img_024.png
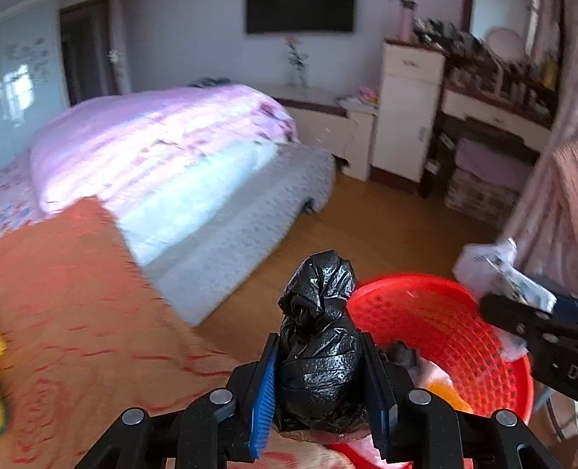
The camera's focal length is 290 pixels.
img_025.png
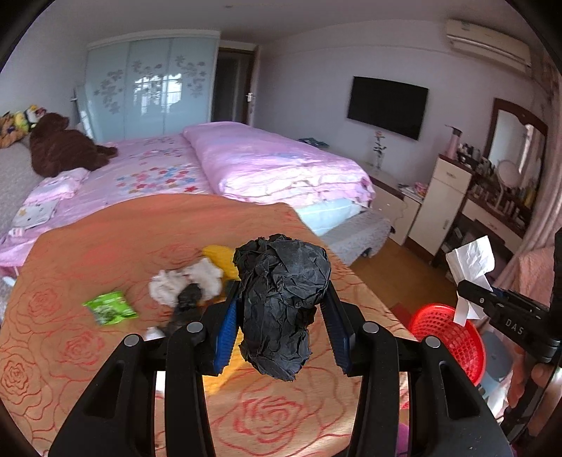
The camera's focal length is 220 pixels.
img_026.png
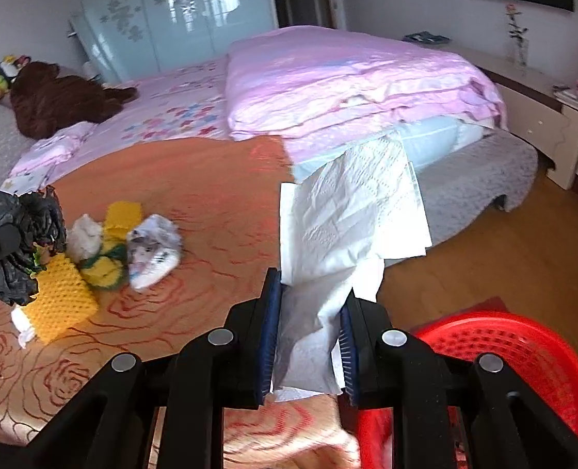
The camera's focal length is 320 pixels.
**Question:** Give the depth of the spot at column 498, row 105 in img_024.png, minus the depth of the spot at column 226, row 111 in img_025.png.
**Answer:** -248.1 cm

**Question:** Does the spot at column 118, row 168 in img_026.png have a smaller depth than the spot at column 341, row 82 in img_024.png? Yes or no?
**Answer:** yes

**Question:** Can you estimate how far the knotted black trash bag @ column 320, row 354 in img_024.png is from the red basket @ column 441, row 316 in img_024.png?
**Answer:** 24.2 cm

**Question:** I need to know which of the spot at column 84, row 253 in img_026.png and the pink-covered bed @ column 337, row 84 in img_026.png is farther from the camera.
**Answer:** the pink-covered bed @ column 337, row 84 in img_026.png

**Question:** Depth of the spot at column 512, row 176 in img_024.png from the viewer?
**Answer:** 109.9 cm

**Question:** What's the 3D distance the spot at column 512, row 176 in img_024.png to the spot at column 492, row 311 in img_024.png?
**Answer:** 139.8 cm

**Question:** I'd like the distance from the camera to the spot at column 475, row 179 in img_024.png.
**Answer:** 121.2 cm

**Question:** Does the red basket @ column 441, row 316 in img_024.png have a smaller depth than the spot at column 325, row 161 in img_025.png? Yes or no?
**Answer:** yes

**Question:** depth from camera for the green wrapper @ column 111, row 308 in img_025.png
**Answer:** 18.1 cm

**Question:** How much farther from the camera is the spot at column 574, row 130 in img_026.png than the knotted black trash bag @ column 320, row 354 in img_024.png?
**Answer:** 80.0 cm

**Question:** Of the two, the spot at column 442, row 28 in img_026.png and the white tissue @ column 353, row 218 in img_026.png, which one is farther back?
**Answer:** the spot at column 442, row 28 in img_026.png

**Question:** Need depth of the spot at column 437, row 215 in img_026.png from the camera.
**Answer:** 89.2 cm

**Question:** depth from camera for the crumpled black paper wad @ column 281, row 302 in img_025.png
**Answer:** 9.8 cm

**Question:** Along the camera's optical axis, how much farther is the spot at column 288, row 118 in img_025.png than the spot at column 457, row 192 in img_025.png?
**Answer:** 194.0 cm

